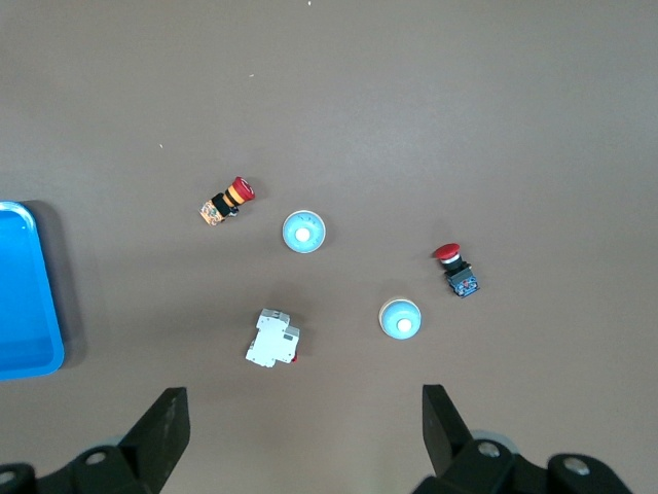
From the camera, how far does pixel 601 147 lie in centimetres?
59.3

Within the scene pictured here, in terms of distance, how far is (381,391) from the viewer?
649 mm

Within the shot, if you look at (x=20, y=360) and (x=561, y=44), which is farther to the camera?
(x=20, y=360)

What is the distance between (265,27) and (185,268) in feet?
1.212

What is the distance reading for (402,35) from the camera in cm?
56.2

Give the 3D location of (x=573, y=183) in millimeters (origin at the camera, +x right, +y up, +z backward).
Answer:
(368, 99, -601)

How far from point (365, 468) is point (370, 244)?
385mm

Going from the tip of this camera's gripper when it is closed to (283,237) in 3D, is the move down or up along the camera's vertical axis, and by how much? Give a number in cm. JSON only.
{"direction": "up", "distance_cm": 7.7}

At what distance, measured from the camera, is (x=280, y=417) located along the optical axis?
25.65 inches

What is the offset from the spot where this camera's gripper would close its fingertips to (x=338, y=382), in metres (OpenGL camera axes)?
(0.023, -0.157, -0.481)

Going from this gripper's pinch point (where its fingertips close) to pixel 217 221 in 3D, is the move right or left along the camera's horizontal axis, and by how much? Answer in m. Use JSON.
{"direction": "left", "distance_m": 0.153}

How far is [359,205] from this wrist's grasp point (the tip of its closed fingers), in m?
0.457

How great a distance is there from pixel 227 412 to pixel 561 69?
0.735 metres

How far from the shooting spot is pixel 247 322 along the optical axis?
2.049ft

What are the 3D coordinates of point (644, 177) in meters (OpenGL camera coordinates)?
(0.478, 0.108, -0.601)

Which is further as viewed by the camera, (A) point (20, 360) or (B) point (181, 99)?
(A) point (20, 360)

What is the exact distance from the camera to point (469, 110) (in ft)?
1.904

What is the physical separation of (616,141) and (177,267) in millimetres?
691

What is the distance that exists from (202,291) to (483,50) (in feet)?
1.801

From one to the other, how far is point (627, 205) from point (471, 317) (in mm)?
294

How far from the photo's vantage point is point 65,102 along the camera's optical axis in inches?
22.28

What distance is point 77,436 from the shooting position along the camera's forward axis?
649mm

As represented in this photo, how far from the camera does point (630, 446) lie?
0.674 metres

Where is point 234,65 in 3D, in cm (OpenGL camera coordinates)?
(-13.7, 26.1, -56.3)

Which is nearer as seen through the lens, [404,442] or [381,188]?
[381,188]
